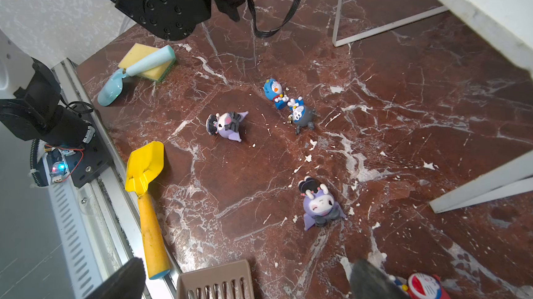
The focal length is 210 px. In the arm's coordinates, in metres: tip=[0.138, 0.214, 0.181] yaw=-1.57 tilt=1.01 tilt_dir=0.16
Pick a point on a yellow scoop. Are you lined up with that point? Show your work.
Yellow scoop: pixel (143, 167)
Where the gripper would land if it went straight down: (278, 272)
Gap right in the image ≈ -0.191 m
Gap up in the image ≈ 0.134 m
Image right, in the arm's axes = (cos(yaw), sin(yaw)) = (cos(-1.57), sin(-1.57)) = (0.001, -1.000)
Image up, in the arm's axes = (-sin(yaw), cos(yaw)) = (1.000, 0.001)
Move = gap right · image right + gap up · image up = -0.191 · (0.001, -1.000) + 0.134 · (1.000, 0.001) = (0.134, 0.191) m
Target = tip + move = (0.138, 0.214) + (0.134, 0.191) = (0.272, 0.405) m
Distance to move = √(0.134² + 0.191²) = 0.233 m
Lined up (within 0.02 m)? 0.233 ≥ 0.02, so no
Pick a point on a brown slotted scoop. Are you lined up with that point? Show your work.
Brown slotted scoop: pixel (215, 295)
Where the gripper would land if it went straight down: (278, 272)
Gap right in the image ≈ -0.074 m
Gap up in the image ≈ -0.022 m
Image right, in the arm's axes = (cos(yaw), sin(yaw)) = (cos(-1.57), sin(-1.57)) = (0.001, -1.000)
Image up, in the arm's axes = (-sin(yaw), cos(yaw)) = (1.000, 0.001)
Move = gap right · image right + gap up · image up = -0.074 · (0.001, -1.000) + (-0.022) · (1.000, 0.001) = (-0.022, 0.074) m
Target = tip + move = (0.138, 0.214) + (-0.022, 0.074) = (0.116, 0.288) m
Distance to move = √((-0.022)² + 0.074²) = 0.077 m
Lined up (within 0.02 m)? 0.077 ≥ 0.02, so no
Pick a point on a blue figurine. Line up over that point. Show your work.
Blue figurine: pixel (271, 90)
Where the gripper would land if it went straight down: (278, 272)
Gap right in the image ≈ 0.013 m (measured in the arm's xy plane; from this camera angle, the point appears left of the landing spot)
Gap up in the image ≈ 0.238 m
Image right, in the arm's axes = (cos(yaw), sin(yaw)) = (cos(-1.57), sin(-1.57)) = (0.001, -1.000)
Image up, in the arm's axes = (-sin(yaw), cos(yaw)) = (1.000, 0.001)
Move = gap right · image right + gap up · image up = 0.013 · (0.001, -1.000) + 0.238 · (1.000, 0.001) = (0.238, -0.013) m
Target = tip + move = (0.138, 0.214) + (0.238, -0.013) = (0.376, 0.201) m
Distance to move = √(0.238² + (-0.013)²) = 0.238 m
Lined up to begin with (within 0.02 m)? 0.238 ≥ 0.02, so no
